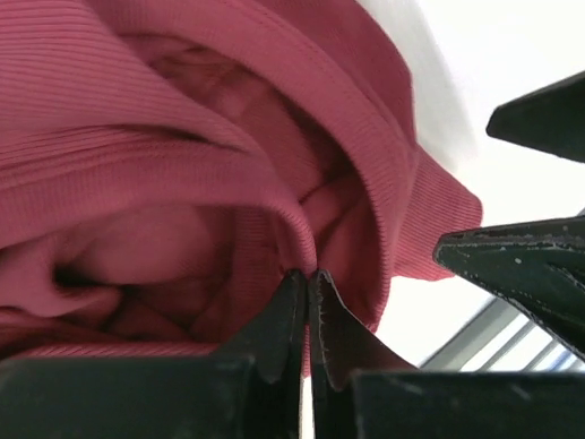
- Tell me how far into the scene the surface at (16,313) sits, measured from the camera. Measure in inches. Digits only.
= 5.4
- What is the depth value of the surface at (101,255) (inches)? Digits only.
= 5.9
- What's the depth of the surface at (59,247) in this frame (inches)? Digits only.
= 5.4
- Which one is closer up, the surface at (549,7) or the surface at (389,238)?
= surface at (389,238)
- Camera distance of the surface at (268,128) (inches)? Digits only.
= 6.7
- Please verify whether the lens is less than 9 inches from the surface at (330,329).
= yes
